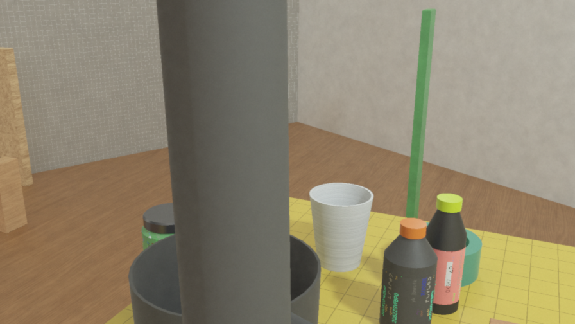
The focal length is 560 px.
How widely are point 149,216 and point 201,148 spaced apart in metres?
0.436

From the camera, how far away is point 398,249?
64.2 centimetres

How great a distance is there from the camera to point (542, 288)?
769mm

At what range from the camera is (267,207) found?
0.956 ft

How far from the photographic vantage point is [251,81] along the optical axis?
0.872 ft

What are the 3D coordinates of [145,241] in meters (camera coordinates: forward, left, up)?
(0.685, 0.174, -0.097)

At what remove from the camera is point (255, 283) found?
29.9cm

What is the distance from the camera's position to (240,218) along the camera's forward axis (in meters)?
0.285

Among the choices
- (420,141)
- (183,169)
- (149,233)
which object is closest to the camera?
(183,169)

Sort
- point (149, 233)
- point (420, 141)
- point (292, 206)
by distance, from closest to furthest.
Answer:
point (149, 233)
point (292, 206)
point (420, 141)

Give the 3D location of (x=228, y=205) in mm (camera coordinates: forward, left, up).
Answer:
(282, 30, -22)

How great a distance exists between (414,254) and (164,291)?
294mm

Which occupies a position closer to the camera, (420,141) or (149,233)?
(149,233)

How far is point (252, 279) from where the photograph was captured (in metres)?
0.298

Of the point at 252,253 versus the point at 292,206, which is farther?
the point at 292,206

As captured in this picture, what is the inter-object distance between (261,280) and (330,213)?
0.474 m

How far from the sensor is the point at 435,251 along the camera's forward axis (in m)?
0.685

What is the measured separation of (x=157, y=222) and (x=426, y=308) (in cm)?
33.3

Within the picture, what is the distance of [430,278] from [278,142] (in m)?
0.418

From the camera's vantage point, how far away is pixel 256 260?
0.295 m

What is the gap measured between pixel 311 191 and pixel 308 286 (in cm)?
19.8

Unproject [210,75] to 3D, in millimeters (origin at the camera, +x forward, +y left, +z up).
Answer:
(262, 36, 40)

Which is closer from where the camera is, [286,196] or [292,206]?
[286,196]
